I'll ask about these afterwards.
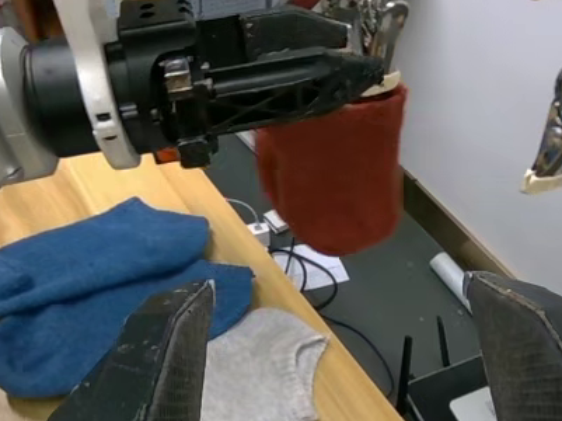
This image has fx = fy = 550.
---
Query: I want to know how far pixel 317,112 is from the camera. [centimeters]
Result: 22.9
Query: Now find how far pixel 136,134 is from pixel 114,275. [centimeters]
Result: 20.9
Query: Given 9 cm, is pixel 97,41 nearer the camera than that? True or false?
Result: False
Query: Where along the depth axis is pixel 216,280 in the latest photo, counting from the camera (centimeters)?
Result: 41.7
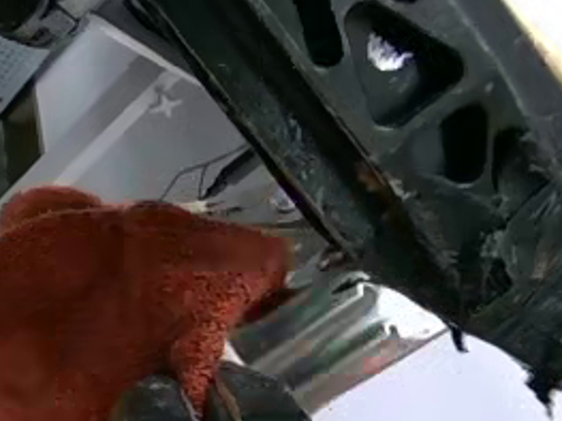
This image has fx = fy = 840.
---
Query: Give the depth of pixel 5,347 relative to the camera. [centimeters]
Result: 12.1
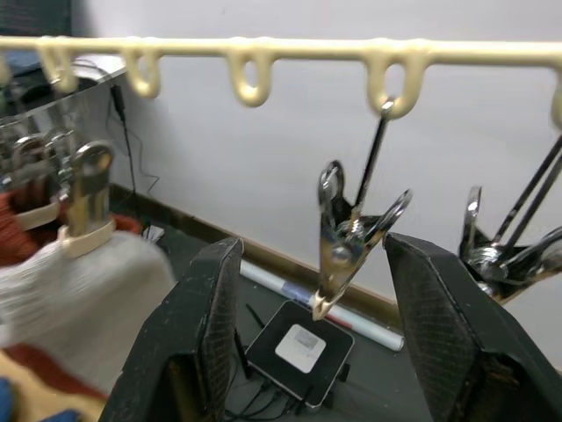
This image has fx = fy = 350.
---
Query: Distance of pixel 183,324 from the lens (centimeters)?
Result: 6.4
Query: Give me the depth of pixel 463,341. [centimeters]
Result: 6.2
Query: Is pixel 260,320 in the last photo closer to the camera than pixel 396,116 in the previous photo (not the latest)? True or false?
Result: False
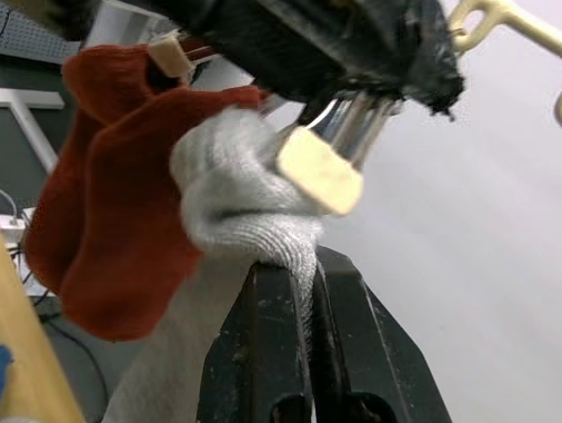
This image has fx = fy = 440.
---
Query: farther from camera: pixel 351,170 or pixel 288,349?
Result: pixel 351,170
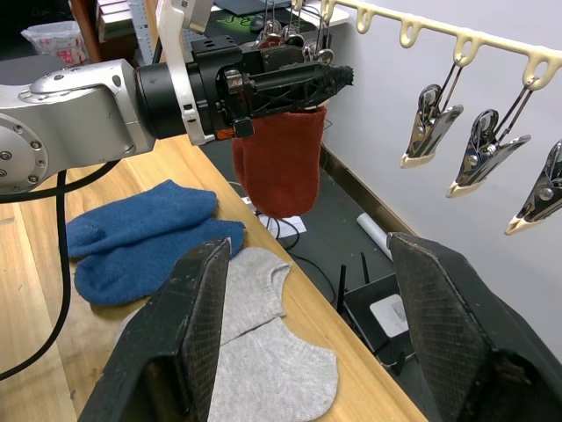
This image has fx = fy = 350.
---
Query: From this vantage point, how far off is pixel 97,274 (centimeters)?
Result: 35.8
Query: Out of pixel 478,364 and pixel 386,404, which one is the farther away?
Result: pixel 386,404
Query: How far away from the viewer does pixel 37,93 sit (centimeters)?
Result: 20.1
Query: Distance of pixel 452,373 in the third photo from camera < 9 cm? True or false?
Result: True
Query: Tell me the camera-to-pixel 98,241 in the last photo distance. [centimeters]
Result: 38.0
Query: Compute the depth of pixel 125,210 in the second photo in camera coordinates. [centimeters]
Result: 11.1
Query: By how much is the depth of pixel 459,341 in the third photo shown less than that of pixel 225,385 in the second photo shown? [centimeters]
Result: 2.2
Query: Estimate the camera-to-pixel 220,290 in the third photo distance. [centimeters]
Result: 7.4
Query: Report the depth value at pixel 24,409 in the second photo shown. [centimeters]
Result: 11.4
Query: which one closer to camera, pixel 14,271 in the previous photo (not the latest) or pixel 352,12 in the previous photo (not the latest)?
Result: pixel 352,12 in the previous photo (not the latest)
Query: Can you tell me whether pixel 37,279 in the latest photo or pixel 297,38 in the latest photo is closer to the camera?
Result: pixel 297,38 in the latest photo
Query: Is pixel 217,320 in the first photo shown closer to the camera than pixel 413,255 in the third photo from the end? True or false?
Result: False
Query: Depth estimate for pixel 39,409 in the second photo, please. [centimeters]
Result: 11.3
